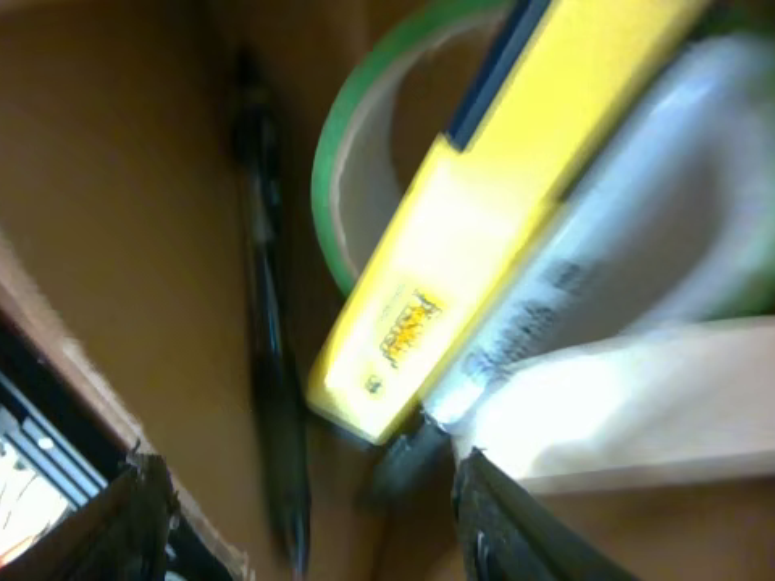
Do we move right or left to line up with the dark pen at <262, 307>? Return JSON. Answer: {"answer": "left"}
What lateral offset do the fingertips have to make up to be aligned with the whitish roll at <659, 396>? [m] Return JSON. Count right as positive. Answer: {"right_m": 0.066}
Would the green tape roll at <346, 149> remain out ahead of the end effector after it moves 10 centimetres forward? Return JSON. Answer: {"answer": false}
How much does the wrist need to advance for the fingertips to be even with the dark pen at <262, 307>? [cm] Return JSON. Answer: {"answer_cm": 5.2}
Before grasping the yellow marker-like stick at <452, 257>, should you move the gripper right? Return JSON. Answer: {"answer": true}
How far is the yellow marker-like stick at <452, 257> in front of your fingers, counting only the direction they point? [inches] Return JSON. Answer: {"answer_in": 0.9}
